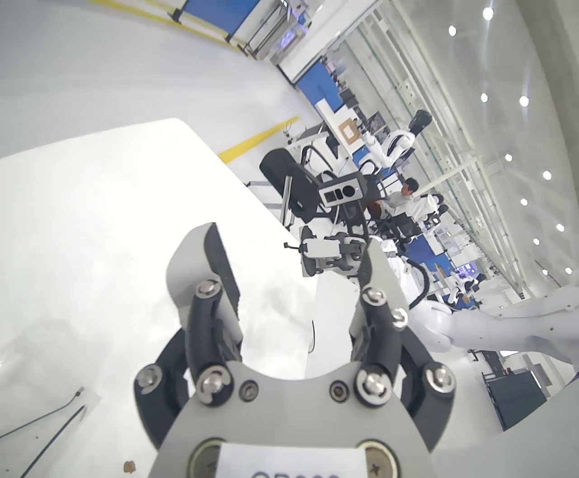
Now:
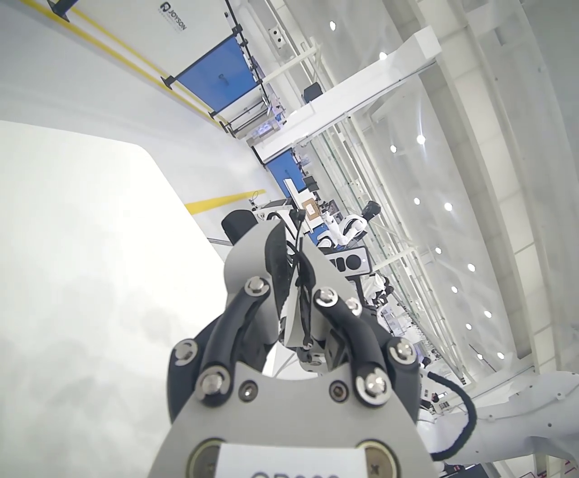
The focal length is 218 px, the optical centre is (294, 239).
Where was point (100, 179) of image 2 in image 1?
[153, 162]
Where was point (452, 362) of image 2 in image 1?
[512, 278]
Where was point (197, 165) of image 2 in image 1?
[225, 105]
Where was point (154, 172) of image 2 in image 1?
[189, 140]
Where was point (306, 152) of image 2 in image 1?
[340, 57]
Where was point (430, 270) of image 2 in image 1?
[497, 181]
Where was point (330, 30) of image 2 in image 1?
out of view
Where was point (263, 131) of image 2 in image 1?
[286, 42]
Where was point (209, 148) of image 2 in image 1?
[233, 82]
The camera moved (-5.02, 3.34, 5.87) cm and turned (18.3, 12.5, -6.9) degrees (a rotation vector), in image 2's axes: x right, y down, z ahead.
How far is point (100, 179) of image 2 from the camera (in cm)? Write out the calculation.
In image 1: (153, 162)
Lens distortion: too large to triangulate
Depth by eye: about 32.8 cm
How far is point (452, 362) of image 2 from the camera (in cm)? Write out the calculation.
In image 1: (512, 278)
Lens distortion: too large to triangulate
Depth by eye: about 518.1 cm
